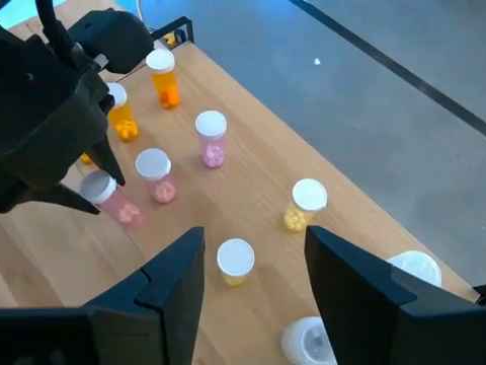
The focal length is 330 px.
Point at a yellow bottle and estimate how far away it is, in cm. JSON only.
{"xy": [160, 60], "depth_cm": 31.1}
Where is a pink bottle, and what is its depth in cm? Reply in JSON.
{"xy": [99, 192], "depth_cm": 24.7}
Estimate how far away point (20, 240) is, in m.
0.446
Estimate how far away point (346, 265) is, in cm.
7.6
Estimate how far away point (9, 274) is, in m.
0.426
